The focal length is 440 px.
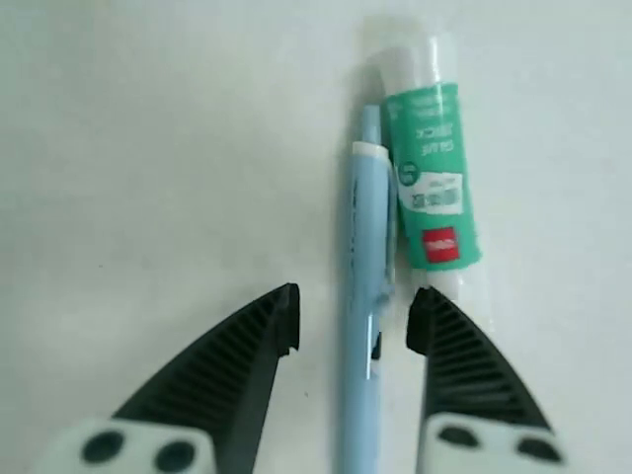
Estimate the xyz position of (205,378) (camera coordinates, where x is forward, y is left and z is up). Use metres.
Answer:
(0.094, 0.025, -0.030)

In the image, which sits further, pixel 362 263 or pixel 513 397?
pixel 362 263

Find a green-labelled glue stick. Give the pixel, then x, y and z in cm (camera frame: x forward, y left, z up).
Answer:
[430, 168], at (12.6, -3.0, 2.0)

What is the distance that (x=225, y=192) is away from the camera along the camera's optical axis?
0.446ft

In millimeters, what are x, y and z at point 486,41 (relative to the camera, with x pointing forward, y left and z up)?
(140, -50, 61)

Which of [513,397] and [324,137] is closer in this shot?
[513,397]

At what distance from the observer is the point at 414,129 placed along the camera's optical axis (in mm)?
125

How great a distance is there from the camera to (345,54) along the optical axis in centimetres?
13.5

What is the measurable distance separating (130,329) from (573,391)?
0.153m

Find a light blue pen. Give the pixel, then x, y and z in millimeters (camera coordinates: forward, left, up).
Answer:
[366,285], at (136, -13, -15)

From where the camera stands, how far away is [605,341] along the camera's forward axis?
15.9 cm

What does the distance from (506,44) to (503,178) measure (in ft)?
0.136

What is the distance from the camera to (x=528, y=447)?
0.073 metres

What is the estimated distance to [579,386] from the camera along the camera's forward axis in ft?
0.527

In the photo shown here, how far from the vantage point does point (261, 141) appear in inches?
5.33

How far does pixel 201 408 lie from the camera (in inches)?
3.39

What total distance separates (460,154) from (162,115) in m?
0.087

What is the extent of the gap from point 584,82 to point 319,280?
0.353 feet
